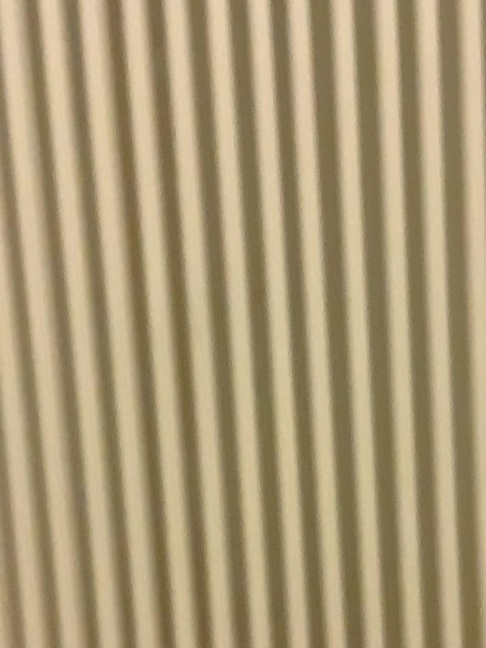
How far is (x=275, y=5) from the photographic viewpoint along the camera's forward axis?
4.04 feet

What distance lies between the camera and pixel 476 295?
4.26 ft

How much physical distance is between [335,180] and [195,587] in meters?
0.51

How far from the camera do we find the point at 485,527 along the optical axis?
124 cm

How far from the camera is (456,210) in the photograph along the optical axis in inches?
52.1

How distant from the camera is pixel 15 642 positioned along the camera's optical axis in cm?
133

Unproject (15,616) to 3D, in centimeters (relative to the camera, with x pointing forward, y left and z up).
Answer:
(132, 28, -36)

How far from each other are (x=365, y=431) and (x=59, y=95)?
1.70 ft

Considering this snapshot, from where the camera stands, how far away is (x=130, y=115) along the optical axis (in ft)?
4.15

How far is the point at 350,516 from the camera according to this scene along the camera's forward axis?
4.18 ft

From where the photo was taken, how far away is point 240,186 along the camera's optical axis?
1.24 m

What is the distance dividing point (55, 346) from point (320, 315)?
1.07ft

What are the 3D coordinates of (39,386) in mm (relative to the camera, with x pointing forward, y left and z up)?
(1331, 246, -76)

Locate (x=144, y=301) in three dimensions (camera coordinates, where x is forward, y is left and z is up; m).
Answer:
(1.31, 0.12, 0.03)

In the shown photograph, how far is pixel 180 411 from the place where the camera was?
1330mm
